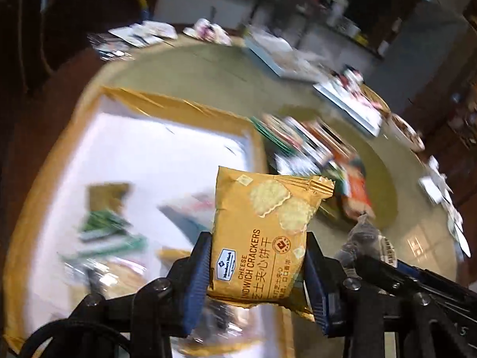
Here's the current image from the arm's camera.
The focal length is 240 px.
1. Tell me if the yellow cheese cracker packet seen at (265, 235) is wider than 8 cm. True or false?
false
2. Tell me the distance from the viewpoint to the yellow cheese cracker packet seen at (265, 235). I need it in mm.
107 mm
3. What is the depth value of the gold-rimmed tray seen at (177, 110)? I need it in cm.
30.7 cm
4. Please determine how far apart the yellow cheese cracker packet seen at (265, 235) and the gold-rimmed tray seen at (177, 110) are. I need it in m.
0.256 m
